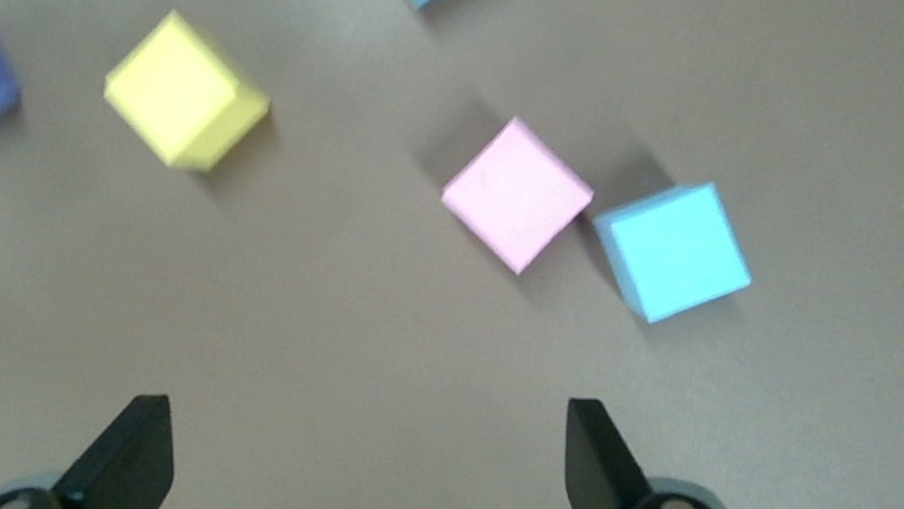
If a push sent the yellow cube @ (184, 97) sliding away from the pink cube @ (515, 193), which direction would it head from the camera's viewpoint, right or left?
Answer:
left
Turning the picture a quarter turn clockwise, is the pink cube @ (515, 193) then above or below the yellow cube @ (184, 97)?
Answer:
below
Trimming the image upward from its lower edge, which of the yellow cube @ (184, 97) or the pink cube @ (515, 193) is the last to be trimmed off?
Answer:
the yellow cube
